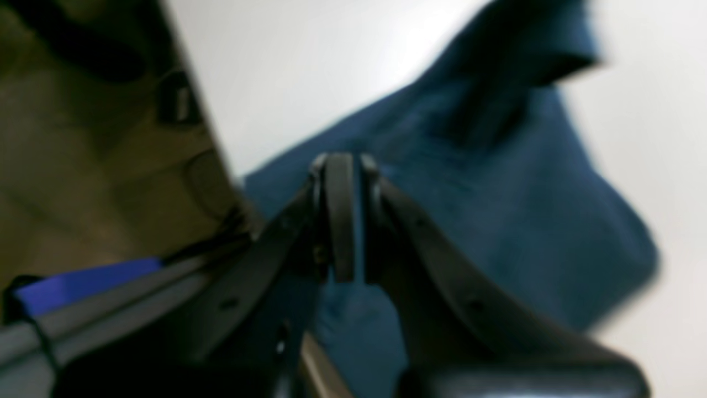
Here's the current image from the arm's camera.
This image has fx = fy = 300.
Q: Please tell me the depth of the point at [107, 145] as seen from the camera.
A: About 0.850 m from the camera.
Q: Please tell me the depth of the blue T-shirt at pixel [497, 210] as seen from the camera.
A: About 0.186 m from the camera.
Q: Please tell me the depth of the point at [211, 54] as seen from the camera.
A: About 0.179 m from the camera.
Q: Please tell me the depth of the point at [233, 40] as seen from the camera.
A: About 0.180 m from the camera.
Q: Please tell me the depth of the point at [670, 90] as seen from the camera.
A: About 0.216 m from the camera.
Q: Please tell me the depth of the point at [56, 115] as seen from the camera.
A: About 0.833 m from the camera.
